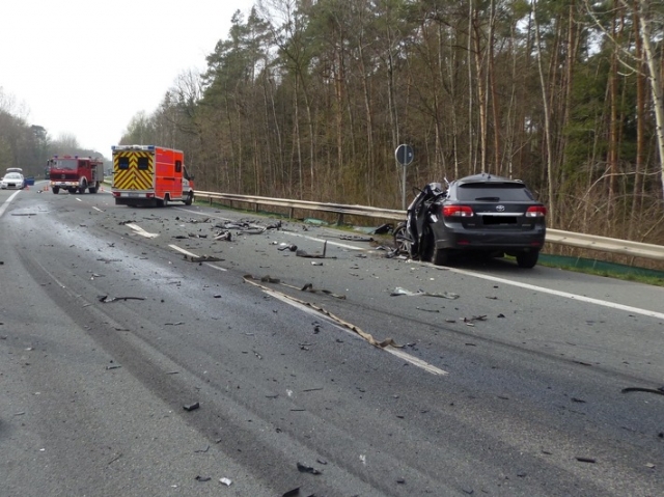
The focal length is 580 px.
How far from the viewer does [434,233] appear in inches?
441

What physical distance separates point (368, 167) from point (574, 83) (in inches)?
415

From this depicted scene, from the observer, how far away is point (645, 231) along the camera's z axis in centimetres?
1400

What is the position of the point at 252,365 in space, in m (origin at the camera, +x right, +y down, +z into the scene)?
(-0.70, 1.04, 5.16)

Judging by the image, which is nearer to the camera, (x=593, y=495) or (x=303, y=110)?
(x=593, y=495)

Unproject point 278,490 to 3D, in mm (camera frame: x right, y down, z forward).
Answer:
(-283, 1281, 3100)

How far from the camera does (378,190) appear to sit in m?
25.3

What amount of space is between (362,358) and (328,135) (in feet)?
109

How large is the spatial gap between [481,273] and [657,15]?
7888mm

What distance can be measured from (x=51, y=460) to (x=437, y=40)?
98.4ft

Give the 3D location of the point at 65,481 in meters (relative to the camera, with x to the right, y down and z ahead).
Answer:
(-1.45, 1.27, 3.18)

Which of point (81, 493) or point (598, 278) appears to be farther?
point (598, 278)

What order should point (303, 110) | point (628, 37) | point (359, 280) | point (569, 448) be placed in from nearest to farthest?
point (569, 448), point (359, 280), point (628, 37), point (303, 110)

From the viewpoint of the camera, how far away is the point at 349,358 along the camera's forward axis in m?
5.40

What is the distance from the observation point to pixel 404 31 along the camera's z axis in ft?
94.3

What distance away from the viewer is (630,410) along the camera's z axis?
4227mm

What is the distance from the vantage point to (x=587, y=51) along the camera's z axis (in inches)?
1107

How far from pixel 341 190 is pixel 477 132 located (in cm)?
814

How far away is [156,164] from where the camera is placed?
90.5 ft

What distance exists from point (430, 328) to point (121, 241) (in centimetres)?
1029

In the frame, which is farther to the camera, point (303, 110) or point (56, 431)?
point (303, 110)

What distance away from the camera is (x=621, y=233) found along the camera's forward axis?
556 inches

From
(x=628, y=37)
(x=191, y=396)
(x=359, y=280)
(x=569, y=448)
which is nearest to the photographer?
(x=569, y=448)
